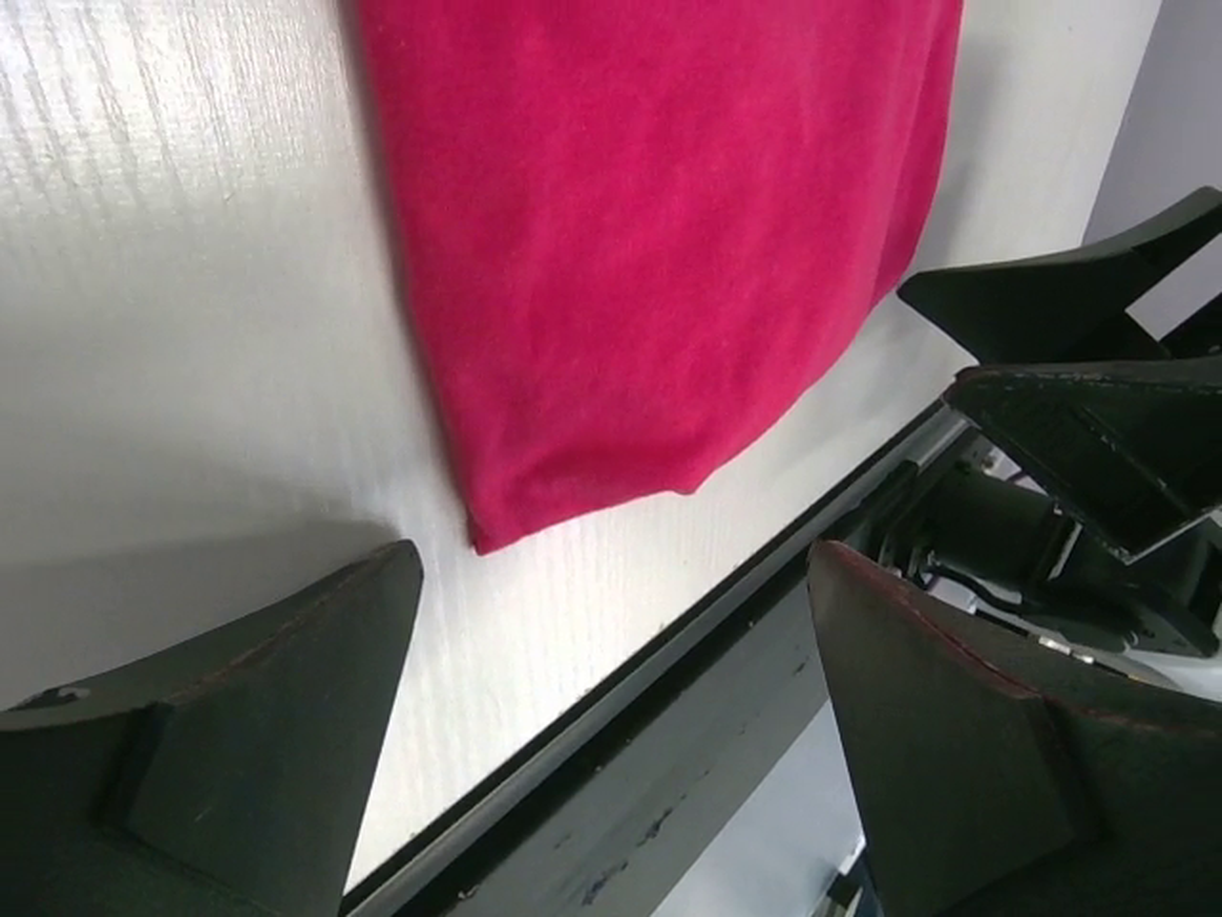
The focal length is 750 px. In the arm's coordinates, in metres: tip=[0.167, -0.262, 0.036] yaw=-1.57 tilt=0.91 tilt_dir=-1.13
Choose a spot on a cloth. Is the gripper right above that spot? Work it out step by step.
Cloth: pixel (663, 199)
Spot straight below the gripper: (514, 525)
Gap right in the picture: about 0.035 m
Gap up in the picture: about 0.064 m
Picture right, in the arm's axes = (cos(yaw), sin(yaw)) = (cos(-1.57), sin(-1.57)) = (0.001, -1.000)
Picture up, in the arm's axes = (-sin(yaw), cos(yaw)) = (1.000, 0.001)
Move = gap right * picture right + gap up * picture up = 0.035 * (0.001, -1.000) + 0.064 * (1.000, 0.001) = (0.064, -0.035) m
New position = tip + move = (0.167, -0.262) + (0.064, -0.035) = (0.231, -0.297) m
Distance to move = sqrt(0.064^2 + (-0.035)^2) = 0.073 m
Lined up (within 0.02 m)? 0.073 >= 0.02, so no
